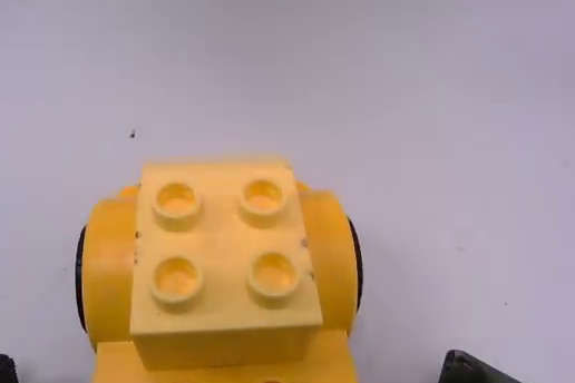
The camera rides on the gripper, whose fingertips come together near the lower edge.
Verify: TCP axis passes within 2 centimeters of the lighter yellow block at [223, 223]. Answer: no
